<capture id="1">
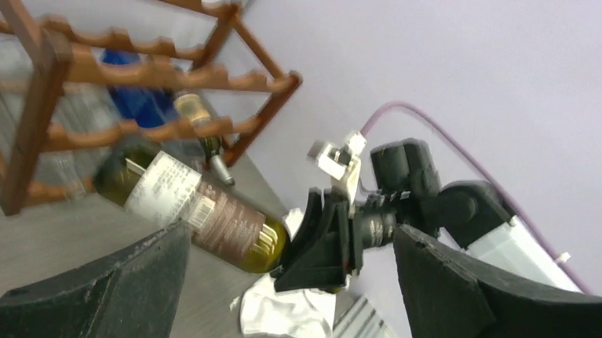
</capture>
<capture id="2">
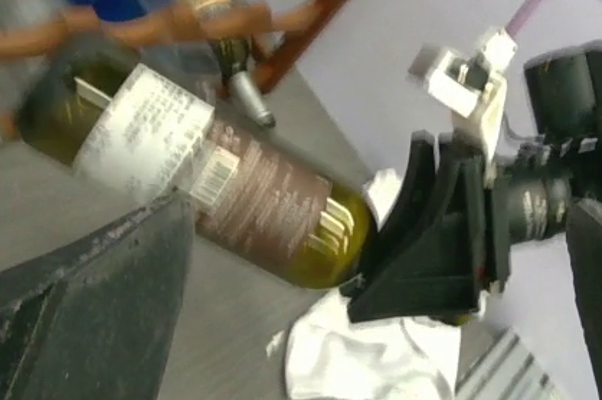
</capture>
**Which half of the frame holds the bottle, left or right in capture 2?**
left

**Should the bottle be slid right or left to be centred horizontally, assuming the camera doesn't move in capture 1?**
right

